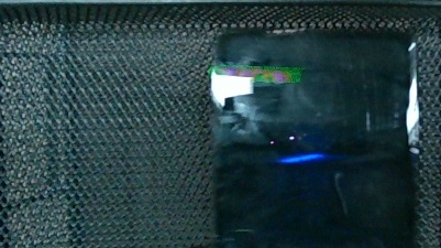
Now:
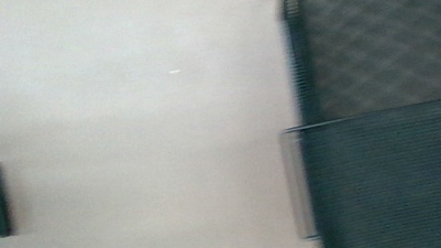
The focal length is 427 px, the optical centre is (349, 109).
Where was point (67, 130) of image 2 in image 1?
out of view
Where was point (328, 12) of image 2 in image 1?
out of view
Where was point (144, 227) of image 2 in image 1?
out of view
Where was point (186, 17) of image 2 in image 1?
out of view
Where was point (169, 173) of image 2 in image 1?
out of view
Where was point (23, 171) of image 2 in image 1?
out of view
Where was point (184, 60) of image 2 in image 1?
out of view
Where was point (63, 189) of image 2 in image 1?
out of view
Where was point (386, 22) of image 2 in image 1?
out of view
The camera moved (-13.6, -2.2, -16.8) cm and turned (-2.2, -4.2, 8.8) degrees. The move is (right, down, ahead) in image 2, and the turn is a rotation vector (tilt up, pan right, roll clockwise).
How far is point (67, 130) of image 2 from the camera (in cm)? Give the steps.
Match in image 1: out of view, so can't triangulate
Estimated depth ≈ 46.5 cm
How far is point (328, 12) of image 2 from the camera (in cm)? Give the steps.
Match in image 1: out of view, so can't triangulate
Estimated depth ≈ 45.3 cm
